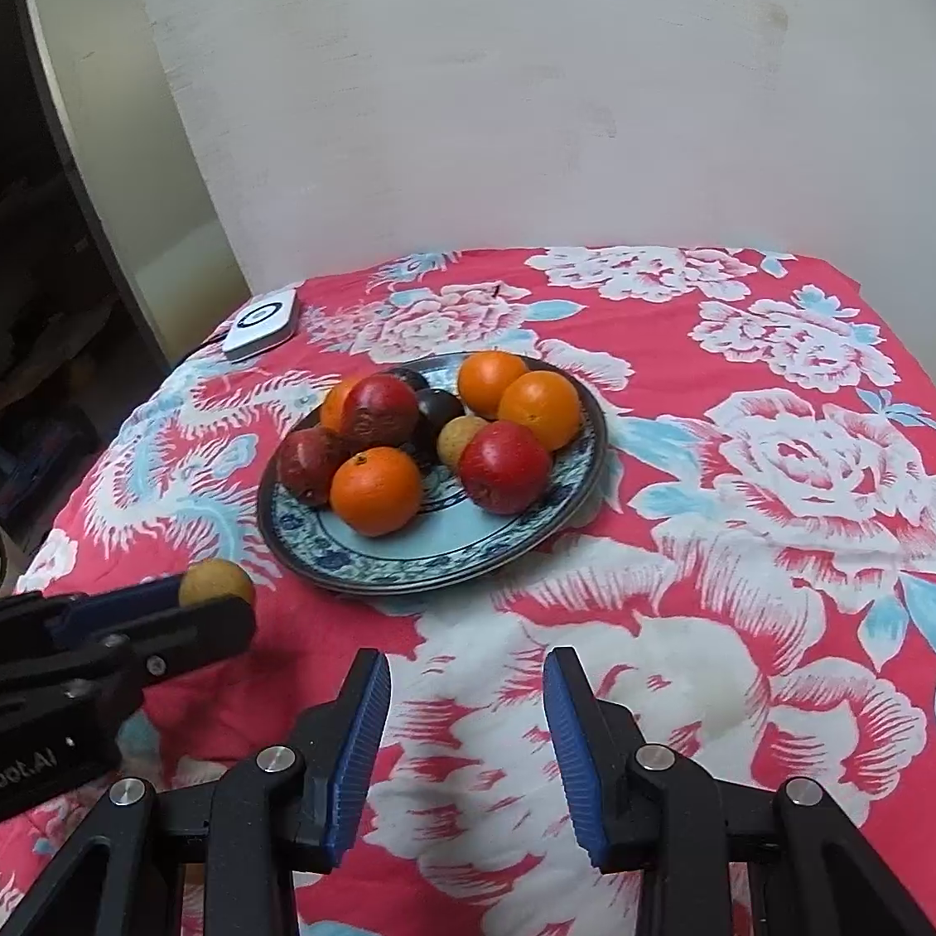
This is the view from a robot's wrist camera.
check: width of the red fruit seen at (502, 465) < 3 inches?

yes

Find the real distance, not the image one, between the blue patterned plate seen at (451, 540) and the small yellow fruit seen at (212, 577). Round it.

Roughly 3 inches.

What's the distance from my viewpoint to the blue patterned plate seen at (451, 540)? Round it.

About 7 inches.

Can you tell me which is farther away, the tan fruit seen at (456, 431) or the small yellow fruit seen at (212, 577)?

The tan fruit, by depth.

